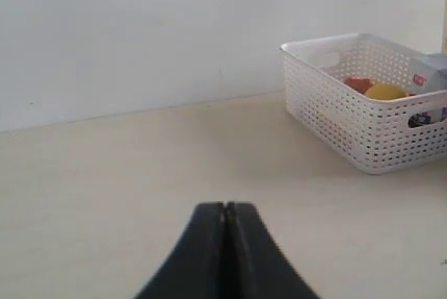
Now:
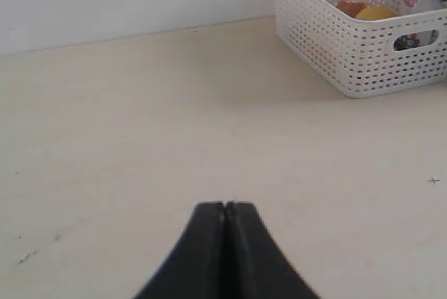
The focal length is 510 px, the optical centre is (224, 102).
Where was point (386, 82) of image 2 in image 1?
[401, 158]
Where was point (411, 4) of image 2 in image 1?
[420, 83]
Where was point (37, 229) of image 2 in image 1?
out of view
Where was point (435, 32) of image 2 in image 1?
[445, 110]
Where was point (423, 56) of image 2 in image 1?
[436, 132]
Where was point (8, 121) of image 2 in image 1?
[24, 195]
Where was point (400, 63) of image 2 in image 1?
[415, 139]
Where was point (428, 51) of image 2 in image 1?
[440, 127]
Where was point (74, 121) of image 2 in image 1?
[89, 195]
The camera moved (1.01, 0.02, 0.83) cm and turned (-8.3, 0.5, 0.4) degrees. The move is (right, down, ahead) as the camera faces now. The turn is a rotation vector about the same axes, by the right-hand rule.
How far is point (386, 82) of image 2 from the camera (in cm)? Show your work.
In image 1: (401, 158)
Lens distortion: small
Without the rotation = (401, 158) rotated by (8.3, -0.5, -0.4) degrees = (395, 83)
Disparity in x = 395 - 386 = 9 px, too small to triangulate
Depth by eye ~ 54.1 cm
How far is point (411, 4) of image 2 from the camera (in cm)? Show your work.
In image 1: (420, 83)
Lens distortion: small
Without the rotation = (420, 83) rotated by (8.3, -0.5, -0.4) degrees = (418, 7)
Disparity in x = 418 - 411 = 7 px, too small to triangulate
Depth by eye ~ 55.0 cm
